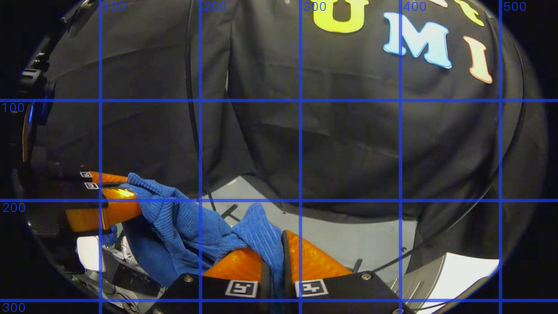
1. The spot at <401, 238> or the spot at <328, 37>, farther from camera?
The spot at <401, 238>.
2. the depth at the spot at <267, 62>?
Approx. 84.5 cm.
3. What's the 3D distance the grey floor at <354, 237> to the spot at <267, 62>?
Approx. 120.8 cm.
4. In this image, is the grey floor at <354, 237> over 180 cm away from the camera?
No.
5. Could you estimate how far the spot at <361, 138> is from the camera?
Approx. 77.6 cm.
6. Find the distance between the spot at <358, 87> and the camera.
Approx. 70.0 cm.
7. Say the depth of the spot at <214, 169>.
Approx. 100.9 cm.
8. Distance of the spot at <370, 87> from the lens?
Approx. 67.4 cm.
